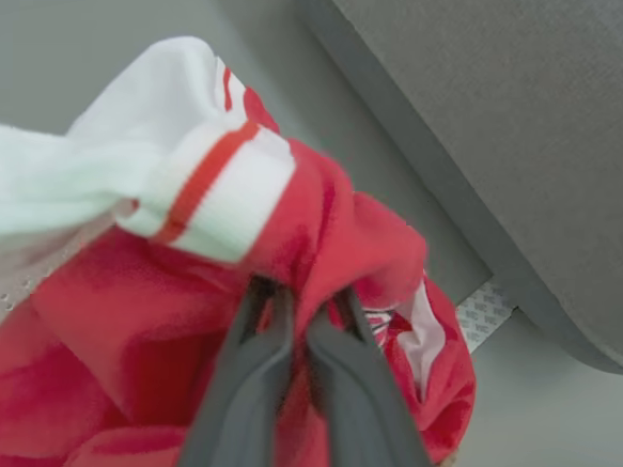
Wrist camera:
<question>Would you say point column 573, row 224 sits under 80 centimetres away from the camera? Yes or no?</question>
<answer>Yes</answer>
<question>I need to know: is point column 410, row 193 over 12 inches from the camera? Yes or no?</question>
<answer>Yes</answer>
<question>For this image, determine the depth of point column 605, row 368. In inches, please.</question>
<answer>Around 18.4 inches</answer>
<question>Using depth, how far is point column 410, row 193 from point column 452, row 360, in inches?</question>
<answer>Around 11.6 inches</answer>
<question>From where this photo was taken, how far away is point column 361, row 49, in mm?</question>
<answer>Around 478 millimetres</answer>
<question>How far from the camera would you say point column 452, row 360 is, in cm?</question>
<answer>Around 28.5 centimetres</answer>
